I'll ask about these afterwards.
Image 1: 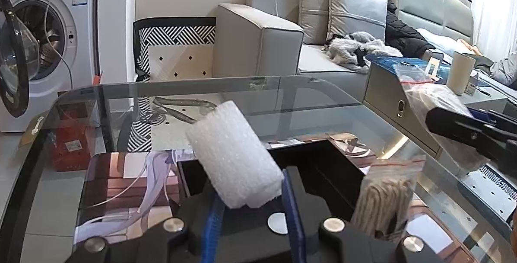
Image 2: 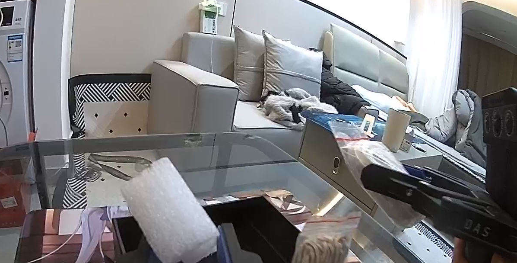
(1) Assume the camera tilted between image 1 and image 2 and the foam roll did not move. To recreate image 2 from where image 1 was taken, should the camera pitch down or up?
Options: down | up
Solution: up
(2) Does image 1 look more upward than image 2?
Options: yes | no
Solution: no
